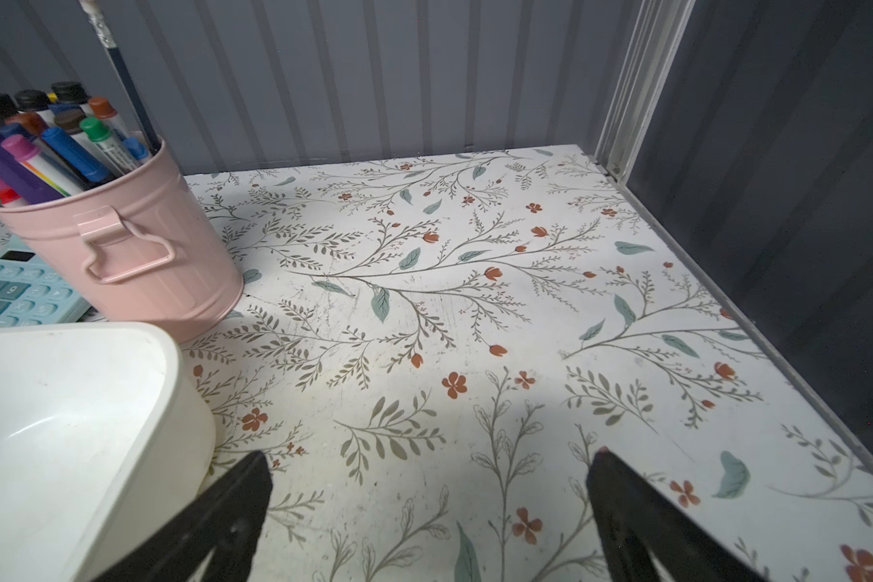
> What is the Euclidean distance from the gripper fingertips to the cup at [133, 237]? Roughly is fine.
Around 22 cm.
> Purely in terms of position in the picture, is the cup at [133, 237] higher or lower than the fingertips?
Higher.
